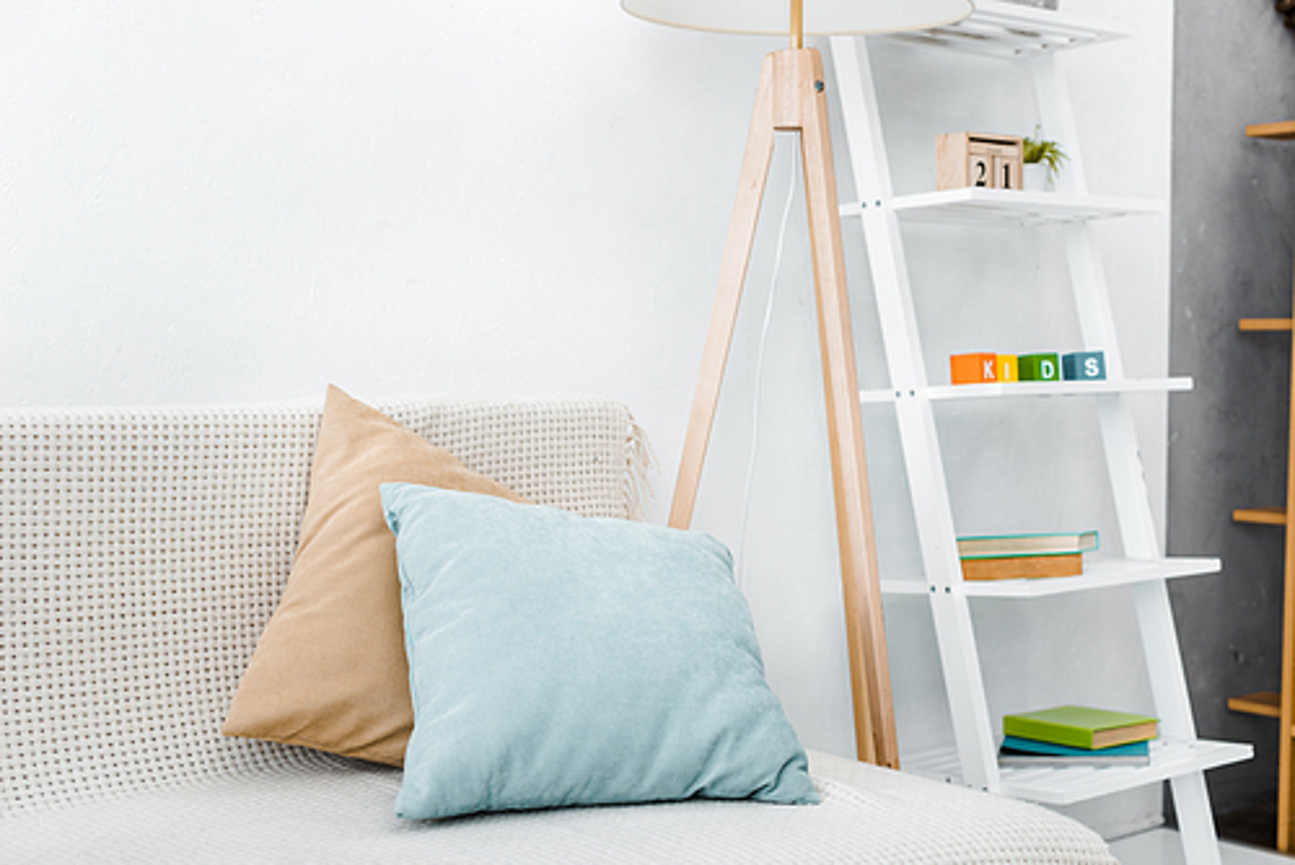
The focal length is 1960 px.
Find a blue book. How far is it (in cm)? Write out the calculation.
Location: (1068, 749)
Edge pixels: (1003, 744), (1148, 752)
Span in the image = sqrt((1148 - 1003)^2 + (752 - 744)^2) = 145 px
Real span: about 22.5 cm
Depth = focal length * real span / span in the image = 1960 * 22.5 / 145 = 304.1 cm
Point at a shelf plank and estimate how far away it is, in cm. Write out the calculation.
Location: (1089, 778)
Edge pixels: (905, 770), (1252, 754)
Span in the image = sqrt((1252 - 905)^2 + (770 - 754)^2) = 347 px
Real span: about 51.0 cm
Depth = focal length * real span / span in the image = 1960 * 51.0 / 347 = 288.1 cm
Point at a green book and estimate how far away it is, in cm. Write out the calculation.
Location: (1081, 726)
Edge pixels: (1003, 723), (1159, 729)
Span in the image = sqrt((1159 - 1003)^2 + (729 - 723)^2) = 156 px
Real span: about 23.8 cm
Depth = focal length * real span / span in the image = 1960 * 23.8 / 156 = 299.0 cm
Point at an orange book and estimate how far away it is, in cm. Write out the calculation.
Location: (1024, 568)
Edge pixels: (964, 571), (1081, 565)
Span in the image = sqrt((1081 - 964)^2 + (571 - 565)^2) = 117 px
Real span: about 17.5 cm
Depth = focal length * real span / span in the image = 1960 * 17.5 / 117 = 293.2 cm
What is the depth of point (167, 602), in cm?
231.1
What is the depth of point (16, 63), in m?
2.423
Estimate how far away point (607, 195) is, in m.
2.875
